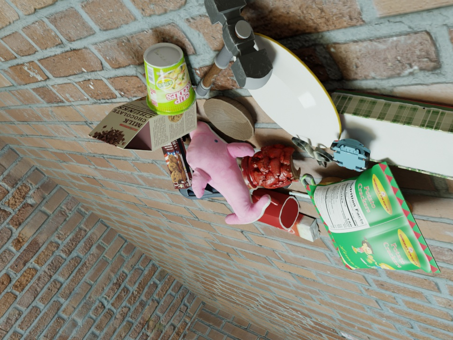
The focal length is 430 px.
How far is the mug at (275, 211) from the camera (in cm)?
106.1
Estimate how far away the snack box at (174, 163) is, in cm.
106.6
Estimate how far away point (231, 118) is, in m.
0.850
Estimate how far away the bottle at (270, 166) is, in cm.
89.0
